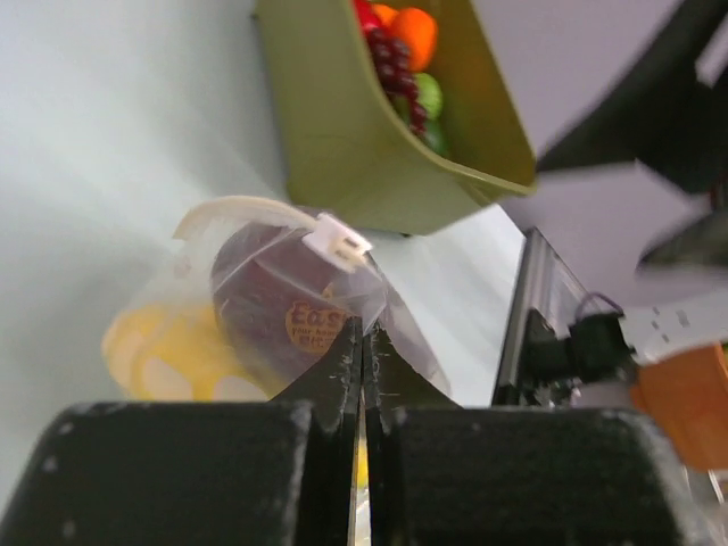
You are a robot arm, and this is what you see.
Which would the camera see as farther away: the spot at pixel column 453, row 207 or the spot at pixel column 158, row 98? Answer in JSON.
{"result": "spot at pixel column 453, row 207"}
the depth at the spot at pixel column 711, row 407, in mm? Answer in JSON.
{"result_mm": 780}
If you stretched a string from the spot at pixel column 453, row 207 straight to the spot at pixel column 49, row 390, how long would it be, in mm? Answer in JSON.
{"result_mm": 396}
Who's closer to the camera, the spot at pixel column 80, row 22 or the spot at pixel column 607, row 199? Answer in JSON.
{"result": "spot at pixel column 80, row 22"}
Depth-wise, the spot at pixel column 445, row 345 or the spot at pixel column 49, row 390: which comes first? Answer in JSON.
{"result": "spot at pixel column 49, row 390"}
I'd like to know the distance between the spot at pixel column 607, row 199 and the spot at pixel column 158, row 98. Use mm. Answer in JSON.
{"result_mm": 733}
